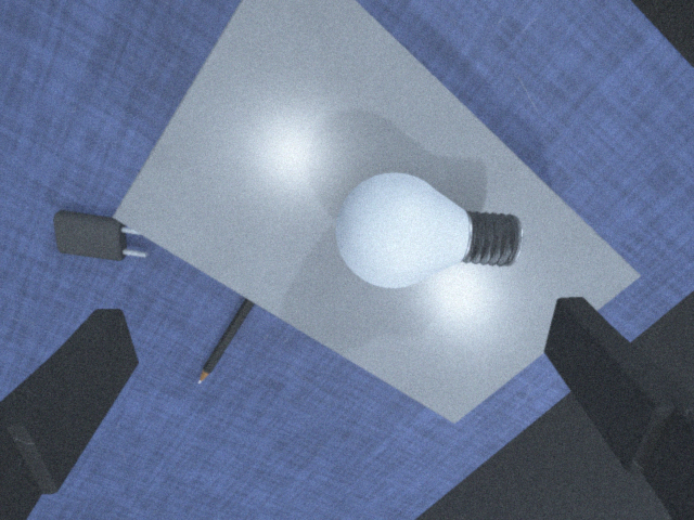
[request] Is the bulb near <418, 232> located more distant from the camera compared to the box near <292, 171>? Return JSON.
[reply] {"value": false}
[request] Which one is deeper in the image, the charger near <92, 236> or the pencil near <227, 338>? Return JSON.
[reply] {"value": "pencil"}
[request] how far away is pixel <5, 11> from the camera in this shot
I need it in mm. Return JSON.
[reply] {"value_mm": 255}
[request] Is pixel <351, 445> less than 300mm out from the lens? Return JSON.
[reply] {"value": false}
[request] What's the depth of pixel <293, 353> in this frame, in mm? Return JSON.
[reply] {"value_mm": 387}
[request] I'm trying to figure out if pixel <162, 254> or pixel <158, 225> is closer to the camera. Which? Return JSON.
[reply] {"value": "pixel <158, 225>"}
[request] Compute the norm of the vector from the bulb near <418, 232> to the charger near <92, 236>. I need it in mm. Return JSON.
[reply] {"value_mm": 261}
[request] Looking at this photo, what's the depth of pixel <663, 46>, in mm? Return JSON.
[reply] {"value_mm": 278}
